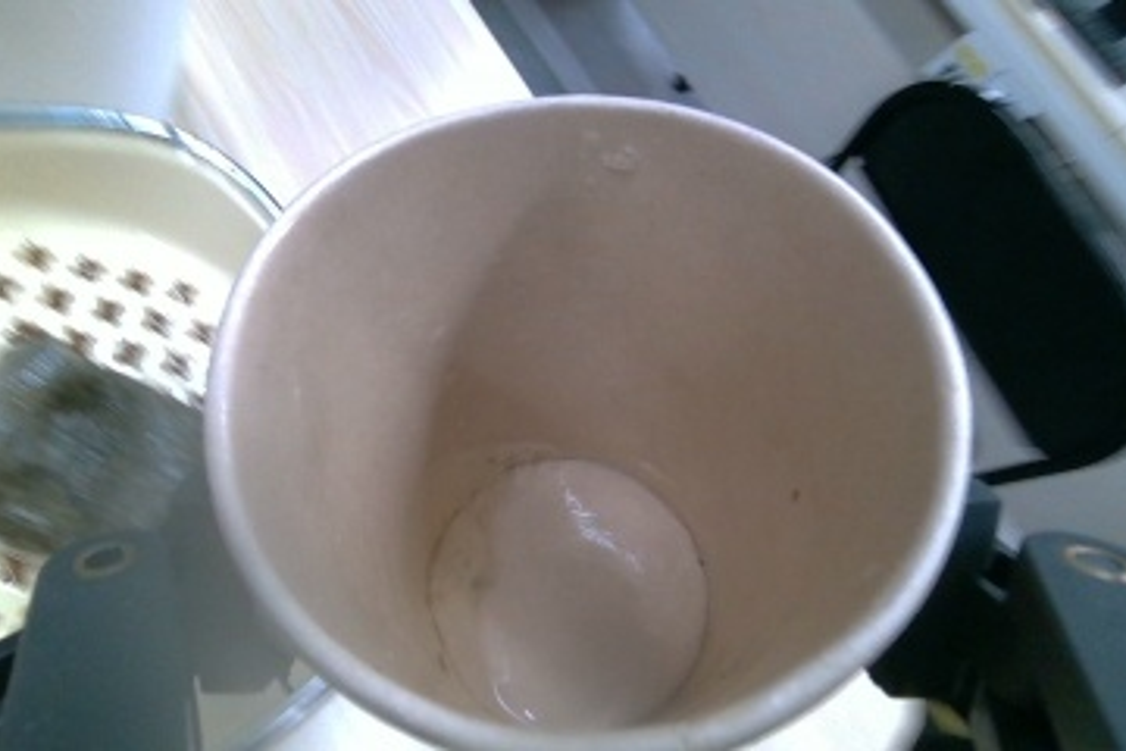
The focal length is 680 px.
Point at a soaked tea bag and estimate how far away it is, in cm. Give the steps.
Location: (57, 455)
Endpoints: (1, 539), (97, 367)
Size in pixels = sqrt((97 - 1)^2 + (539 - 367)^2) = 197 px
True size: about 3.9 cm
Distance from the camera = focal length * true size / size in pixels = 680 * 3.9 / 197 = 13.5 cm
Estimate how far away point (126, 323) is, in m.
0.167
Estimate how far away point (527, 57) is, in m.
1.693
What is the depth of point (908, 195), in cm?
78.7
